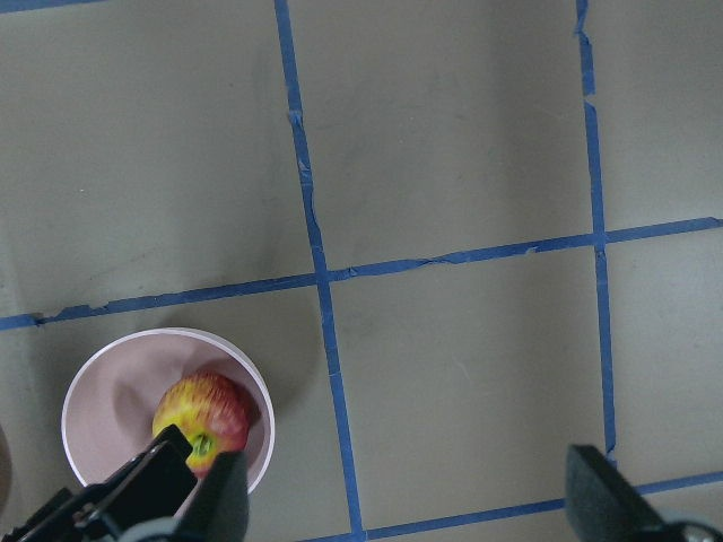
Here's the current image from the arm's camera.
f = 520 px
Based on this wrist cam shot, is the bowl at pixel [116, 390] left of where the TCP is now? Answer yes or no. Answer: yes
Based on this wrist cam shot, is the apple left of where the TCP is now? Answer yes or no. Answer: yes
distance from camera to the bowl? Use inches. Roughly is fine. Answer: Estimated at 16 in.
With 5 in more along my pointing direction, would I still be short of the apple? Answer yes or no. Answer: yes
